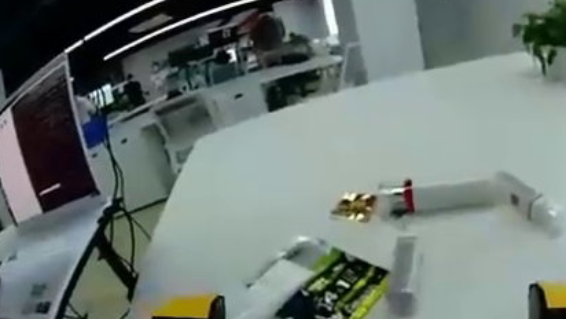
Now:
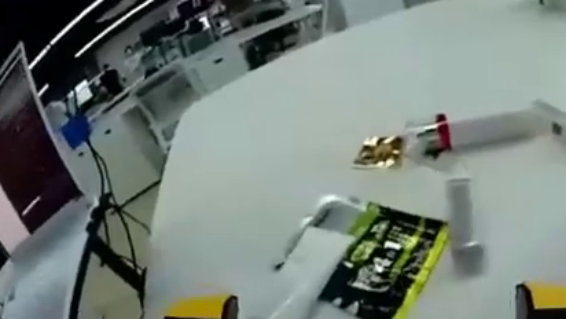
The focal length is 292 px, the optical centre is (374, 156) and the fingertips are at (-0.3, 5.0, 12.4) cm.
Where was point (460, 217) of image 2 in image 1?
[401, 269]
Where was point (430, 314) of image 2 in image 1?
out of view
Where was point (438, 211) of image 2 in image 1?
[387, 261]
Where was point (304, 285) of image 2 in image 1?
[265, 302]
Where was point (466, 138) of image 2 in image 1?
[429, 202]
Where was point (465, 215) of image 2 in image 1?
[405, 267]
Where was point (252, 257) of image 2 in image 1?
[230, 274]
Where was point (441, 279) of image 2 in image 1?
[376, 317]
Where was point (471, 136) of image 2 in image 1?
[434, 201]
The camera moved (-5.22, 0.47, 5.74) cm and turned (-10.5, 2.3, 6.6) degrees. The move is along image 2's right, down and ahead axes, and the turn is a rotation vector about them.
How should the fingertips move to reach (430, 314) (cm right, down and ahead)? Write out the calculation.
Same point in image 1: out of view, so can't triangulate
Depth: about 21.1 cm
Right of the camera: about 4.6 cm
Down from the camera: about 12.9 cm
Offset = (right, down, depth) - fingertips = (4.6, 12.9, 21.1) - (-0.3, 5.0, 12.4) = (4.9, 7.9, 8.7) cm
Would closing now pinch that exact spot? no
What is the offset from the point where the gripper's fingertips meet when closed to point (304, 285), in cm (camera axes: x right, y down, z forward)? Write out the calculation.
Same point in image 1: (265, 302)
Lens distortion: too large to triangulate
Depth: about 25.8 cm
Right of the camera: about -6.8 cm
Down from the camera: about 12.5 cm
Offset = (right, down, depth) - fingertips = (-6.8, 12.5, 25.8) - (-0.3, 5.0, 12.4) = (-6.5, 7.5, 13.4) cm
Would closing now pinch that exact spot? no
